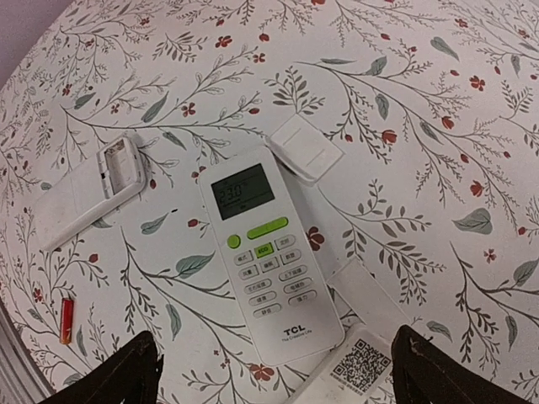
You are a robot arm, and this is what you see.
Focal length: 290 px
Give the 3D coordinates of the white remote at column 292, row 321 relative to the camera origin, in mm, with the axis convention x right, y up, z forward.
(13, -72, 160)

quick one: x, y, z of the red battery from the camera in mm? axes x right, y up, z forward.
(-181, -108, 193)

